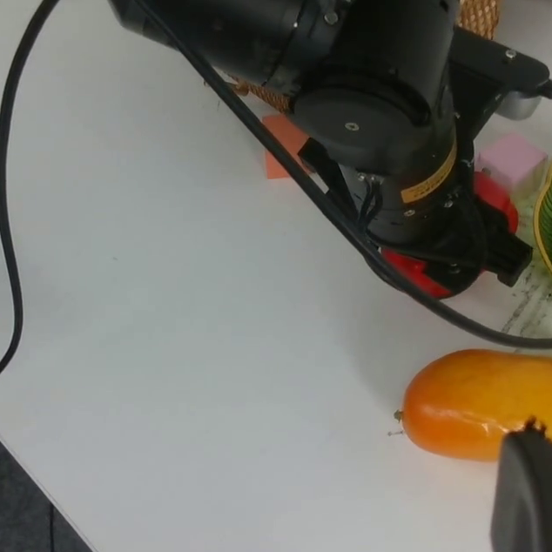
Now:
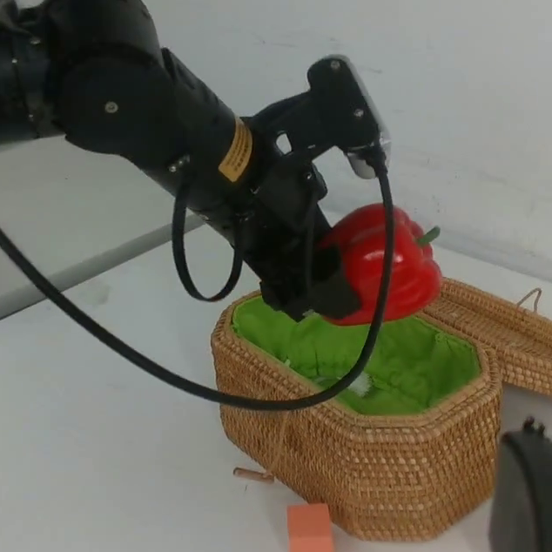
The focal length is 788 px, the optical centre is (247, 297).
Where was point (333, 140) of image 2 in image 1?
moved
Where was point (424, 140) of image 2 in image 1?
out of view
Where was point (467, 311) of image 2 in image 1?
out of view
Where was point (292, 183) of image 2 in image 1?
moved
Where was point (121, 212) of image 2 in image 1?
out of view
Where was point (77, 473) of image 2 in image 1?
[36, 92]
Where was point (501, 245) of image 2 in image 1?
out of view
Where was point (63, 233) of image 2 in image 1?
out of view
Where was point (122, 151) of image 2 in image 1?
moved
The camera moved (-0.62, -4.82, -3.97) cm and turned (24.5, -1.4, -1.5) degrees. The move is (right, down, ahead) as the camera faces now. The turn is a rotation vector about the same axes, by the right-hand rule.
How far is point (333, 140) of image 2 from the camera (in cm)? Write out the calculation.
Match in image 1: it moved, so can't triangulate
Depth by eye ≈ 45.7 cm
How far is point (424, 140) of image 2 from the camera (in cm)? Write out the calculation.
Match in image 1: out of view, so can't triangulate
Depth by eye ≈ 105.9 cm
